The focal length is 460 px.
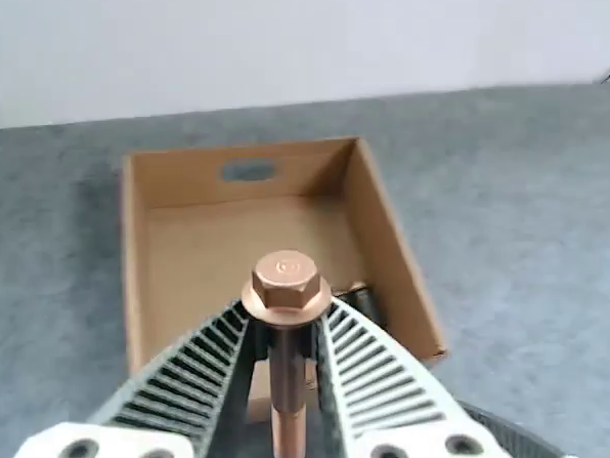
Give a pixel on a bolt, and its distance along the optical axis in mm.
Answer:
(286, 344), 117 mm

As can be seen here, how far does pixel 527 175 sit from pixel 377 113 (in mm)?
170

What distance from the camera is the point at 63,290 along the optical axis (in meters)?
0.338

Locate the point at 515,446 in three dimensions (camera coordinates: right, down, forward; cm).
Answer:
(8.7, 9.0, 19.3)

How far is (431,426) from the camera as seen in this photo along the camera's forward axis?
77 mm

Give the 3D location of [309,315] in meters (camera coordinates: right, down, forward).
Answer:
(0.001, 0.021, 0.111)

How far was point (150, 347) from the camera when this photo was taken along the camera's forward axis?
315 millimetres

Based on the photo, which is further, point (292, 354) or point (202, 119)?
point (202, 119)

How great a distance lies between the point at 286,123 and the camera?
0.485 meters

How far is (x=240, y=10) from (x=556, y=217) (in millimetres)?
354

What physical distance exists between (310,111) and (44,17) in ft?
0.843

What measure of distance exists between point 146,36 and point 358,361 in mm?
393

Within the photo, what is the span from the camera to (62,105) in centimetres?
42.6

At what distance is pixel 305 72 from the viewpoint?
1.579 feet

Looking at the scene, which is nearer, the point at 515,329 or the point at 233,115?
the point at 515,329

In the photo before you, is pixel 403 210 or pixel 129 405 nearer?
pixel 129 405

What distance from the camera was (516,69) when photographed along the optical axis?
56.4 cm

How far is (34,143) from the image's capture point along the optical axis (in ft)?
1.381
